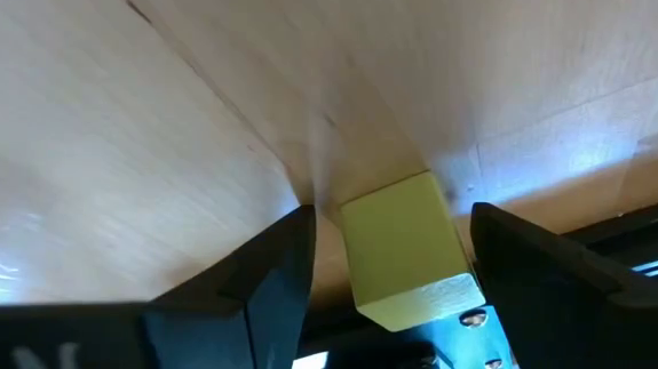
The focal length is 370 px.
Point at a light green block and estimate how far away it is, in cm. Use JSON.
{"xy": [411, 275], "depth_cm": 8.6}
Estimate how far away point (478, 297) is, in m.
0.093
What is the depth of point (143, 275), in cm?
11.7
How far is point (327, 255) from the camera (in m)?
0.124
